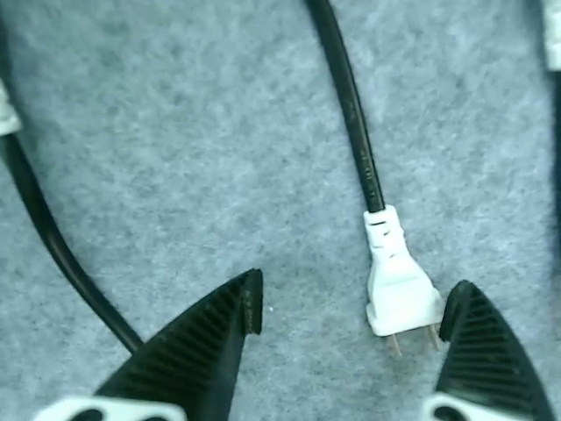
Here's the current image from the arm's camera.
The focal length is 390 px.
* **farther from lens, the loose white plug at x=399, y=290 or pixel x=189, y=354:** the loose white plug at x=399, y=290
